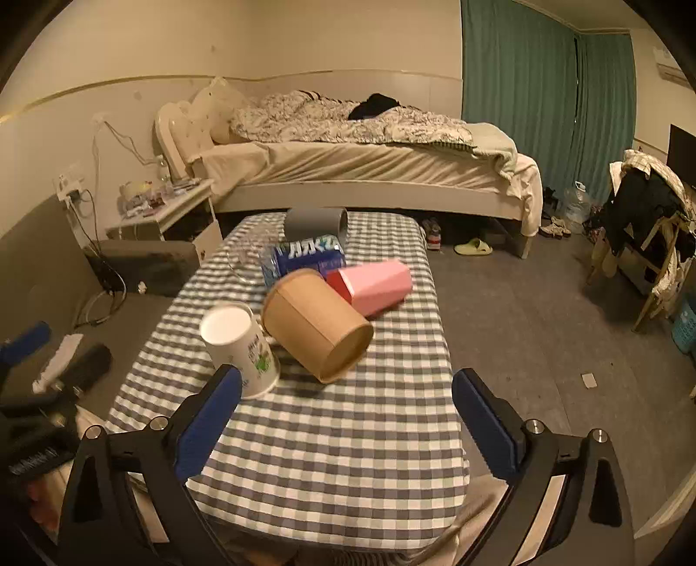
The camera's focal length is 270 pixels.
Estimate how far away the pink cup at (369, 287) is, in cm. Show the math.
Physical size ≈ 6.4 cm
Edge pixels: (365, 263), (375, 316)
Apparent size = √((375 − 365)² + (316 − 263)²) = 54 px
Distance from the camera = focal length × physical size ÷ apparent size = 270 × 6.4 ÷ 54 = 32.0 cm
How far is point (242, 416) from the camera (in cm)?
23.2
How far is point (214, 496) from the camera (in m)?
0.162
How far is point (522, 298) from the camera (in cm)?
113.8
